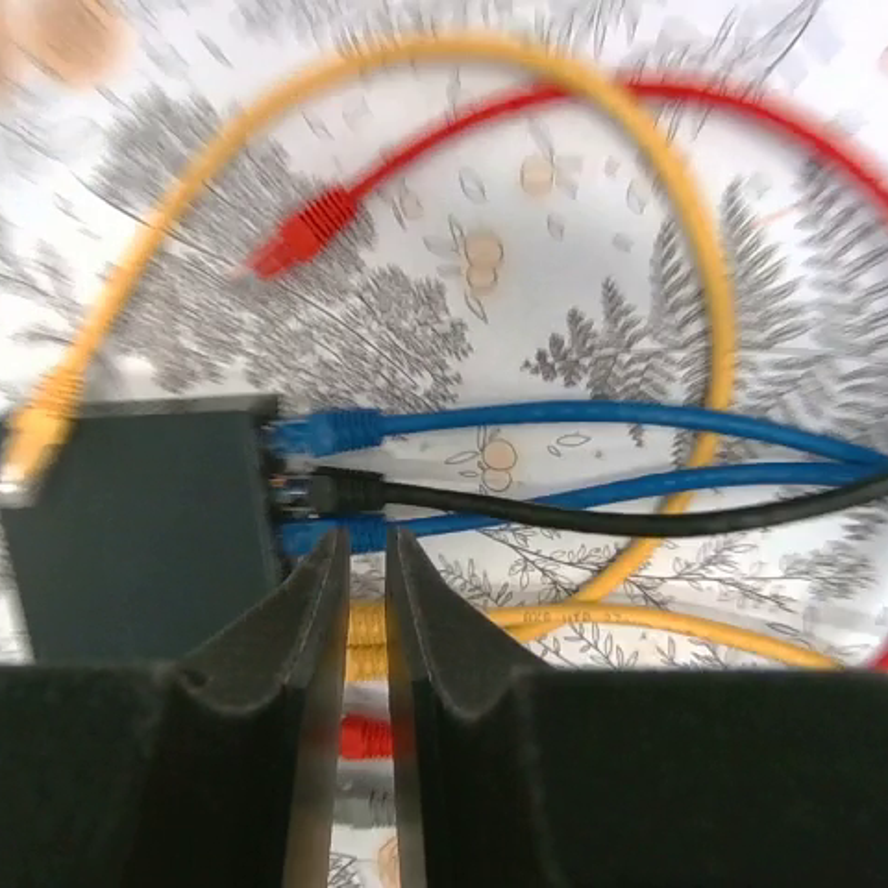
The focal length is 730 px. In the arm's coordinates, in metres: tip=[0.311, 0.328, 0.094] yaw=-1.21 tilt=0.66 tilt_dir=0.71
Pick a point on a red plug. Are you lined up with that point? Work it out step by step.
Red plug: pixel (304, 235)
Spot straight below the gripper: (437, 451)
Offset right in the picture ≈ -0.038 m
Offset up in the picture ≈ 0.064 m
Picture right, in the arm's axes = (cos(yaw), sin(yaw)) = (cos(-1.21), sin(-1.21)) = (0.353, -0.936)
Picture up, in the arm's axes = (-sin(yaw), cos(yaw)) = (0.936, 0.353)
Move = offset right · picture right + offset up · picture up = -0.038 · (0.353, -0.936) + 0.064 · (0.936, 0.353) = (0.046, 0.058) m
Goal = tip + move = (0.311, 0.328) + (0.046, 0.058) = (0.357, 0.386) m
Distance to move = √(0.046² + 0.058²) = 0.074 m
Lined up (within 0.02 m)? 0.074 ≥ 0.02, so no
